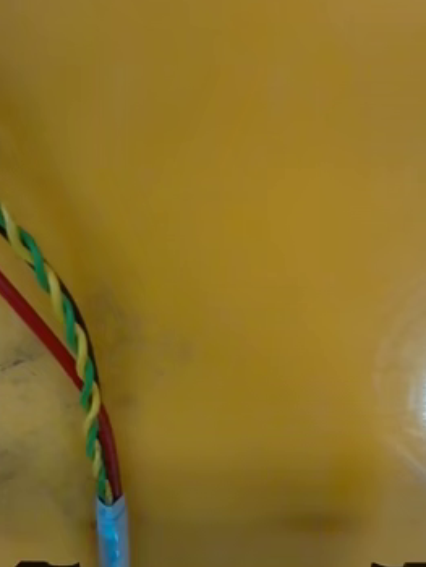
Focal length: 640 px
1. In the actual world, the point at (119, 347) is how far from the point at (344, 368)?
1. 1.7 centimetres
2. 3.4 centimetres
2
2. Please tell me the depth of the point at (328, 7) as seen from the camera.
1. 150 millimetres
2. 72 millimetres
2
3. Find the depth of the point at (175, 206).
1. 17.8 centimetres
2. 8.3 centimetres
2
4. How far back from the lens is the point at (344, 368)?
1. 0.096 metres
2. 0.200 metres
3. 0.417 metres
1
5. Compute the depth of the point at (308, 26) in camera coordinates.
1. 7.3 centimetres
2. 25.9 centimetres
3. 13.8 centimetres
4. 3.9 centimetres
1
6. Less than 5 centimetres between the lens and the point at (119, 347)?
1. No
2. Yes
1
